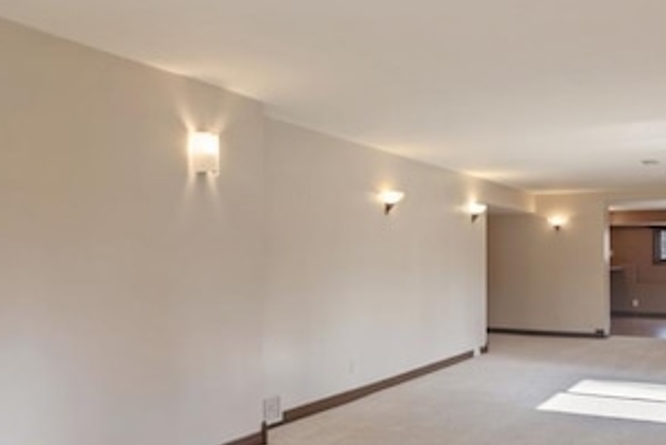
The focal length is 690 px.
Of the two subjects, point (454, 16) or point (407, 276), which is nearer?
point (454, 16)

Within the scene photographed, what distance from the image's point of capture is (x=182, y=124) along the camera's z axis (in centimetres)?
405

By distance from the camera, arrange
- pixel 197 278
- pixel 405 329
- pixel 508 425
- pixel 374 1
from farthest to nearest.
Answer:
1. pixel 405 329
2. pixel 508 425
3. pixel 197 278
4. pixel 374 1

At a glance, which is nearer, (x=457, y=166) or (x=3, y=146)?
(x=3, y=146)

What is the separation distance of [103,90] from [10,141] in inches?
23.4

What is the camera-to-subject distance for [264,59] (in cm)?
369

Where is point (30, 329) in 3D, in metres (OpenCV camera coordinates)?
(-1.37, 0.49, 3.21)

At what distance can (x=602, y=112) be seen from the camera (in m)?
4.80

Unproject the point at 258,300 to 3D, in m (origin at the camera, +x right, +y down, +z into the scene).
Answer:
(-0.48, 0.52, 4.58)

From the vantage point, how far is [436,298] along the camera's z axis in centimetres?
750

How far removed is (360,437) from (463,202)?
4157 millimetres

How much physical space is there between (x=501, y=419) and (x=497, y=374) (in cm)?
199

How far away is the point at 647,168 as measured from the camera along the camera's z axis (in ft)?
25.2

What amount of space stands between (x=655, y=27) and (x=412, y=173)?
4035 millimetres

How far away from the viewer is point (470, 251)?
8438 millimetres

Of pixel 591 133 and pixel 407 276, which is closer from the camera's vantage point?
pixel 591 133

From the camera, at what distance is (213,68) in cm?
388

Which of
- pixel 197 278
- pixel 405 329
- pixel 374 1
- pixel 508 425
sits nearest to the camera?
pixel 374 1

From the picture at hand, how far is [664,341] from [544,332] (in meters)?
1.70

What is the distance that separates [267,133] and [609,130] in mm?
2689

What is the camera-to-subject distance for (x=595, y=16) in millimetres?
2974

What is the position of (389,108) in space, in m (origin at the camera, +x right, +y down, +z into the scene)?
(0.40, -0.78, 4.77)

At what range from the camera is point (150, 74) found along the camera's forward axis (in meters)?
3.86
